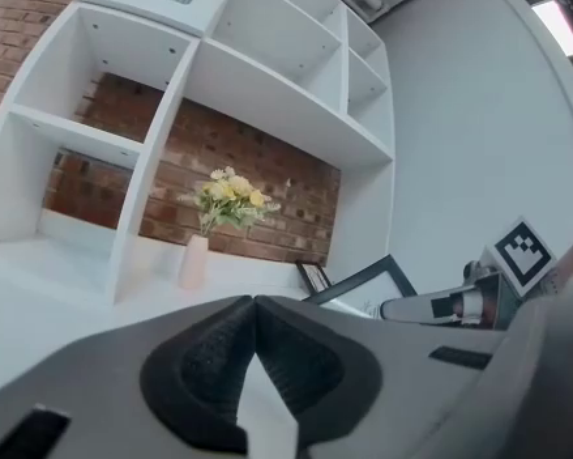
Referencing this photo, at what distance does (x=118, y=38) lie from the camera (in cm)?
18.7

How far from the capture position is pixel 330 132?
546 millimetres

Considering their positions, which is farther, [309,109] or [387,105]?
[387,105]

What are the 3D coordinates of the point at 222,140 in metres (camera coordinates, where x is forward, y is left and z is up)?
(0.588, 0.211, 0.297)

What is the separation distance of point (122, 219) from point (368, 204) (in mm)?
722

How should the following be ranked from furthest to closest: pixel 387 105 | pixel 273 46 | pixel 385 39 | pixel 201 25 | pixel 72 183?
pixel 385 39 → pixel 387 105 → pixel 273 46 → pixel 72 183 → pixel 201 25

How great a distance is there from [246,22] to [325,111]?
42.3 centimetres

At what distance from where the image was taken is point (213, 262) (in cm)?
53.6

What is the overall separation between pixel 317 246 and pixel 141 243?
693mm

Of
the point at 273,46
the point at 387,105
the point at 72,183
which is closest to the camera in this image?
the point at 72,183

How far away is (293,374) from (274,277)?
583mm

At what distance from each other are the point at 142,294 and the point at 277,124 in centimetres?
56.2

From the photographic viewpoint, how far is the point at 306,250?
857 millimetres

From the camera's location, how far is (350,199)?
0.769m

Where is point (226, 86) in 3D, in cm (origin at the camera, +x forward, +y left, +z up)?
(38.6, 13.9, 34.8)

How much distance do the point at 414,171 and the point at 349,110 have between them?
0.430 m

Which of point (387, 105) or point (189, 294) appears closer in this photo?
point (189, 294)

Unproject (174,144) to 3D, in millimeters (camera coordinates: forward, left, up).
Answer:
(497, 340, 254)

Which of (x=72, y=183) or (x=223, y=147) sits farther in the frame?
(x=223, y=147)

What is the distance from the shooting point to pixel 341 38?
1.561 ft

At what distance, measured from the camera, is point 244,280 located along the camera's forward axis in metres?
0.598

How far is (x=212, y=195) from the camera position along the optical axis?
16.95 inches

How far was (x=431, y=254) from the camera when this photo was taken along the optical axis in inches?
30.32
